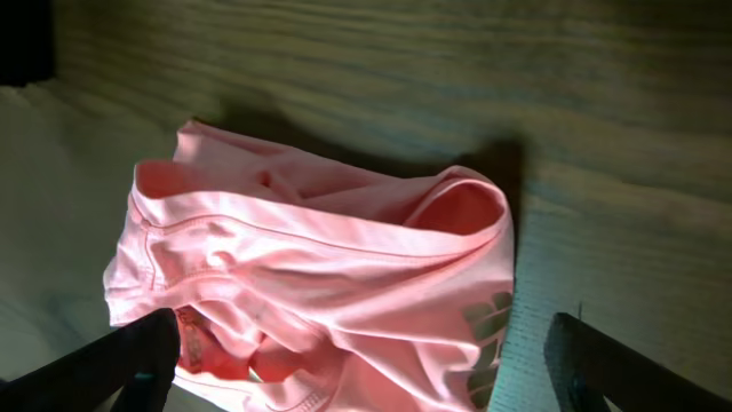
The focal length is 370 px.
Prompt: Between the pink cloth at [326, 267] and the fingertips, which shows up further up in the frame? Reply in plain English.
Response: In the frame, the pink cloth at [326, 267] appears further up.

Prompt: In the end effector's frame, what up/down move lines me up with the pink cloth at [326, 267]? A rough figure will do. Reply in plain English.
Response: The gripper's vertical error to the pink cloth at [326, 267], expressed in its own frame, is 4 centimeters down.

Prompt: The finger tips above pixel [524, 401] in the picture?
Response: Yes.

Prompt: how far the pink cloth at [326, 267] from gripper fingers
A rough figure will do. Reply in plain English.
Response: Distance from the claw tips to the pink cloth is estimated at 10 centimeters.

